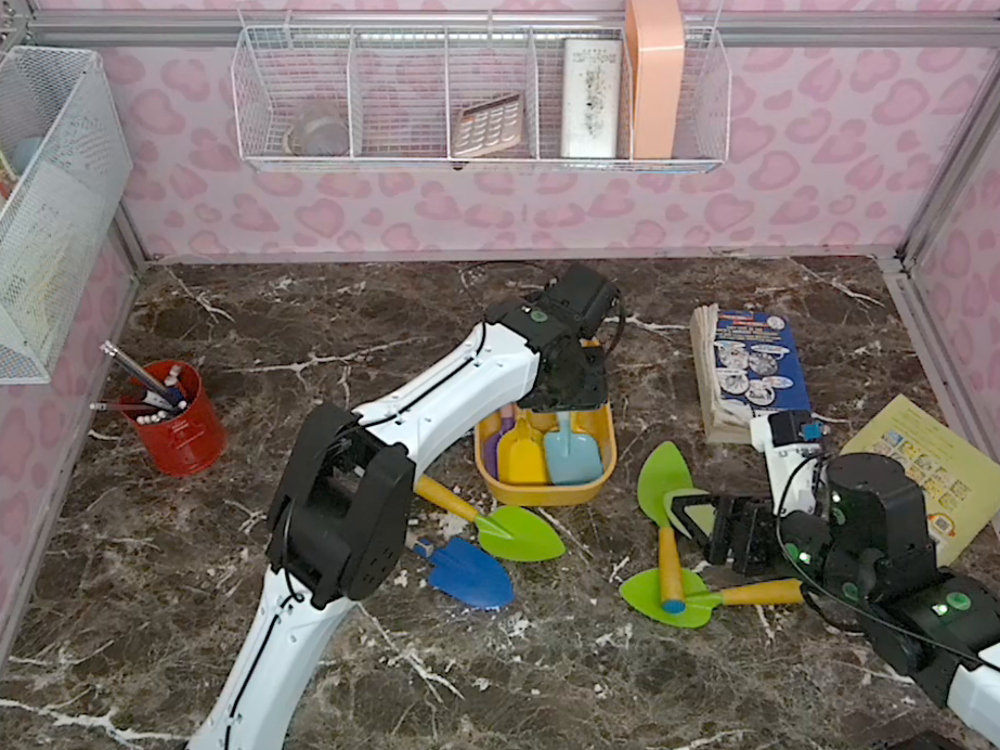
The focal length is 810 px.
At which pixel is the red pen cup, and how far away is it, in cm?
(165, 400), 97.4 cm
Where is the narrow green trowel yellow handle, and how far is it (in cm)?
(666, 472), 98.5 cm
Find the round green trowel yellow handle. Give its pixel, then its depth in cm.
(645, 590), 89.4 cm
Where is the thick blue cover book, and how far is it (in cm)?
(749, 364), 107.3 cm
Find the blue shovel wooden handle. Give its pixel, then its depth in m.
(464, 569), 0.918 m
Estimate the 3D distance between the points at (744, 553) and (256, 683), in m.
0.41
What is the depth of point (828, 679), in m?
0.84
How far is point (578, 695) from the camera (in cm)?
83.3
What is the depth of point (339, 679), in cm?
84.7
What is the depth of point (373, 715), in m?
0.82
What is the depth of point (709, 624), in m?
0.87
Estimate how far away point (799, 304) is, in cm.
117.7
